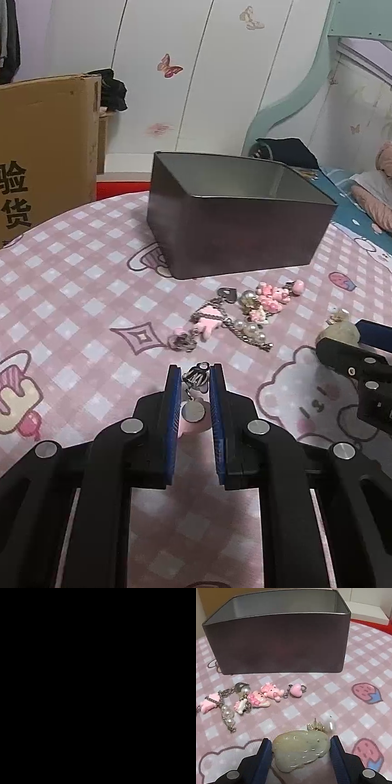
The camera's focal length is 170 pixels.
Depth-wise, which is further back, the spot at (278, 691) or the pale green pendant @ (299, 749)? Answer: The spot at (278, 691)
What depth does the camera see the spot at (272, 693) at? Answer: About 0.154 m
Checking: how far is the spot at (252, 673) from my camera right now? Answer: About 0.185 m
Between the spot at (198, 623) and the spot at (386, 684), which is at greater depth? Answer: The spot at (198, 623)
